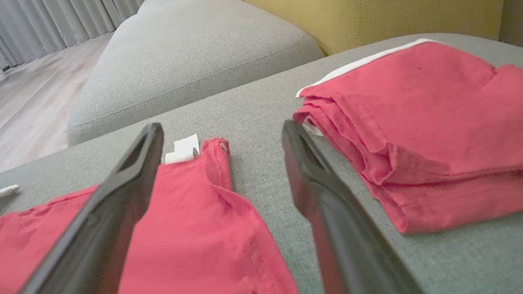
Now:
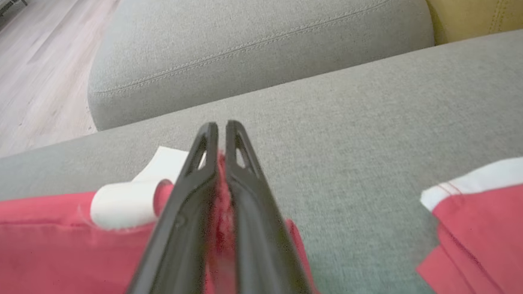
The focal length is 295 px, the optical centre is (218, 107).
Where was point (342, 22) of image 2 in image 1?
[265, 60]
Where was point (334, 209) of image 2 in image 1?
[255, 120]
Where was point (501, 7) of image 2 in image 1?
[359, 41]
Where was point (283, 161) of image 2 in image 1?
[226, 111]
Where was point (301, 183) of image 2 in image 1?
[237, 116]
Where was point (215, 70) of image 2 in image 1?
[177, 98]
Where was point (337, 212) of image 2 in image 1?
[257, 120]
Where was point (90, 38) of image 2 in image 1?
[53, 118]
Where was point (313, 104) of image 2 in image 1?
[244, 89]
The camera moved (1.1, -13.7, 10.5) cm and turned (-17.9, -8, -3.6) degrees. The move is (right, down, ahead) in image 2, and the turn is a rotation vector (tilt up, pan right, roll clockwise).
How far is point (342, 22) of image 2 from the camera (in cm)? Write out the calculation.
Match in image 1: (265, 60)
Lens distortion: small
Corrected for the turn = (265, 60) rotated by (17.9, 8, 3.6) degrees = (323, -42)
Shift in y = -42 - 22 = -64 px
Pixels from centre = -42 - 107 = -149 px
Depth = (focal length * move down - pixels from centre * move ahead) / shift = (295 * (-13.7) - (-149) * 10.5) / (-64) = (-4041.5 - (-1564.5)) / (-64) = -2477 / (-64) = 38.7 cm
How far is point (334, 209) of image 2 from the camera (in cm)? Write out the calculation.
Match in image 1: (255, 120)
Lens distortion: small
Corrected for the turn = (255, 120) rotated by (17.9, 8, 3.6) degrees = (302, 29)
Shift in y = 29 - 209 = -180 px
Pixels from centre = 29 - 107 = -78 px
Depth = (focal length * move down - pixels from centre * move ahead) / shift = (295 * (-13.7) - (-78) * 10.5) / (-180) = (-4041.5 - (-819)) / (-180) = -3222.5 / (-180) = 17.9 cm
